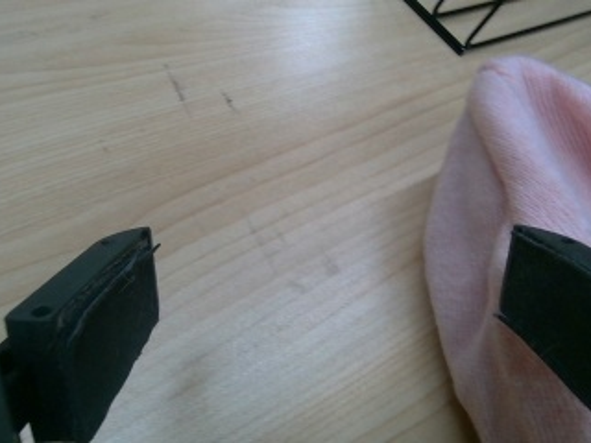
| more distant: the point at (x=95, y=314) or the pink hat at (x=542, y=185) | pink hat at (x=542, y=185) |
| the point at (x=192, y=198) z distance from camera (centimetres) | 17.2 |
| closest between the point at (x=346, y=338) and the point at (x=113, y=119) | point at (x=346, y=338) |
